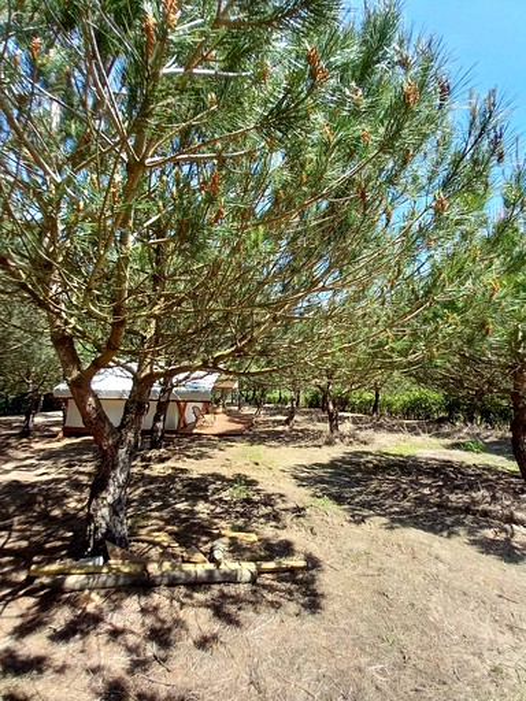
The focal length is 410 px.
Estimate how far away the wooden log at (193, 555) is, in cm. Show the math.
Edge pixels: (181, 557), (206, 557)
Physical size ≈ 25.5 cm
Apparent size = 206 − 181 = 25 px
Depth = focal length × physical size ÷ apparent size = 410 × 25.5 ÷ 25 = 418.2 cm
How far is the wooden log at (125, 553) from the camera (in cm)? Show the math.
Edge pixels: (105, 544), (145, 562)
Physical size ≈ 40.1 cm
Apparent size = √((145 − 105)² + (562 − 544)²) = 44 px
Depth = focal length × physical size ÷ apparent size = 410 × 40.1 ÷ 44 = 373.7 cm
